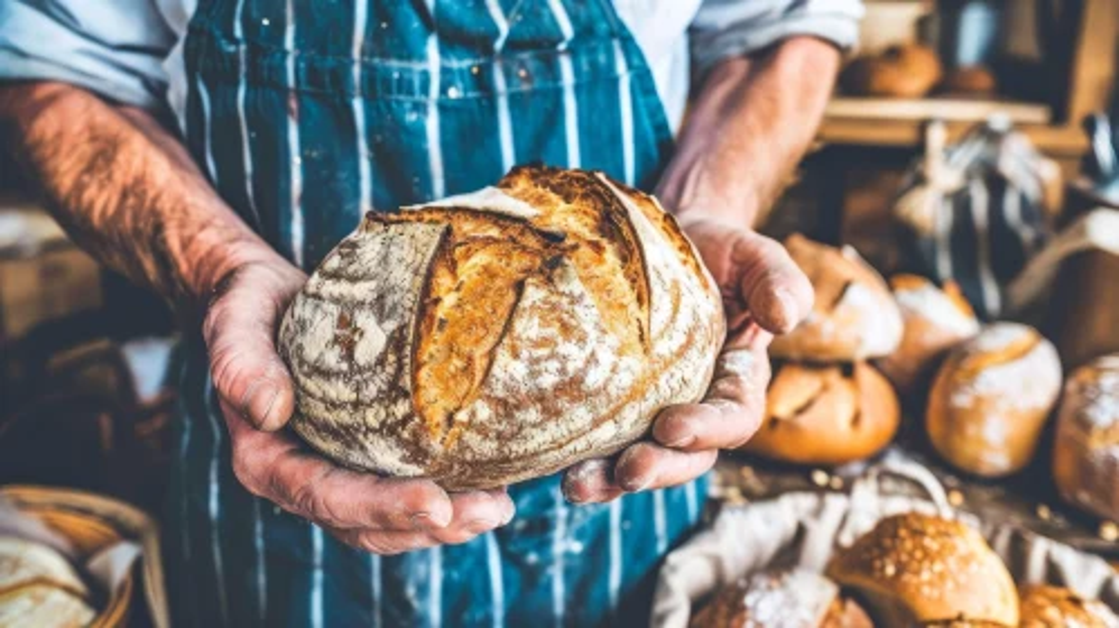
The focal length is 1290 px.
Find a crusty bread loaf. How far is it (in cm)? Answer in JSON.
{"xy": [501, 330], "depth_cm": 70.4}
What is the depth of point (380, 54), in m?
0.817
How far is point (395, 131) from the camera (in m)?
0.832
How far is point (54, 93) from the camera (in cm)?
93.7
